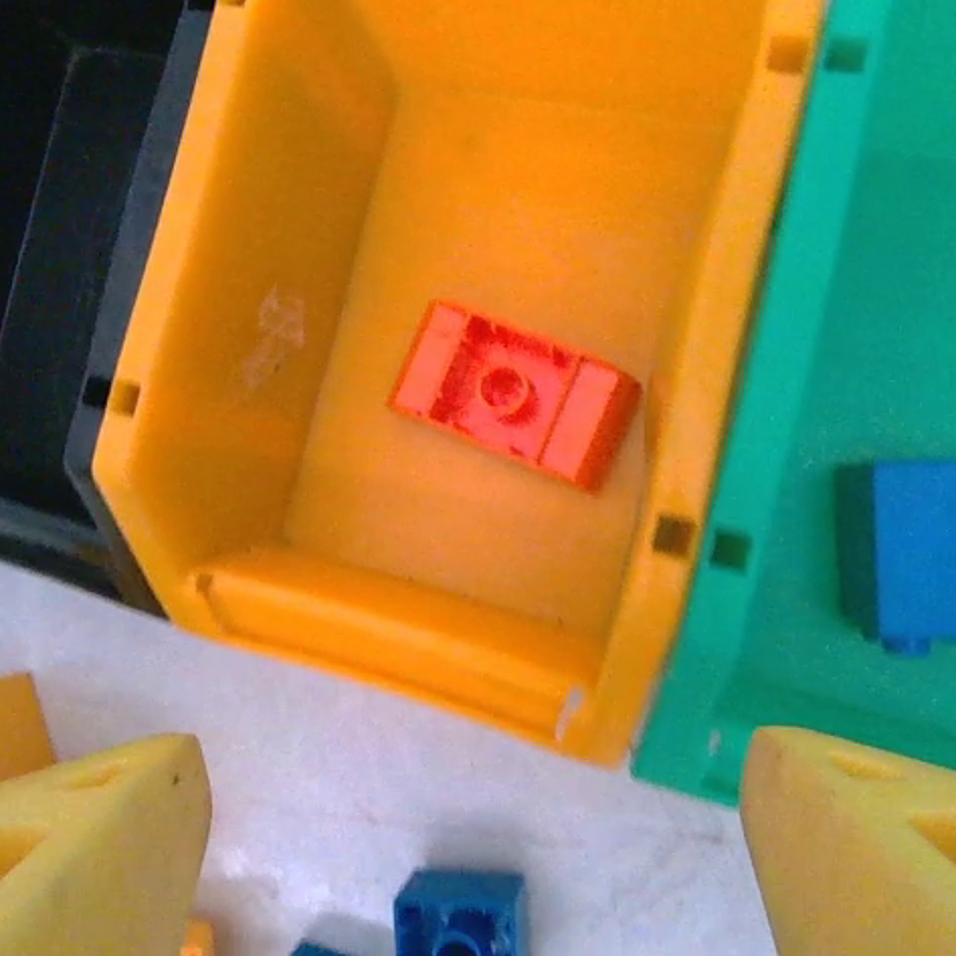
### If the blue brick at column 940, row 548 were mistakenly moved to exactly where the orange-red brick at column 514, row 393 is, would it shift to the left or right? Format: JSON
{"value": "left"}

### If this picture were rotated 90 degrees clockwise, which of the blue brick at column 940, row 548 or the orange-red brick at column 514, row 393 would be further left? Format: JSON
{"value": "the blue brick"}

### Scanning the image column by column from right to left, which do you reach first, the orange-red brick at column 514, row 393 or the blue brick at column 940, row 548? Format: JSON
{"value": "the blue brick"}

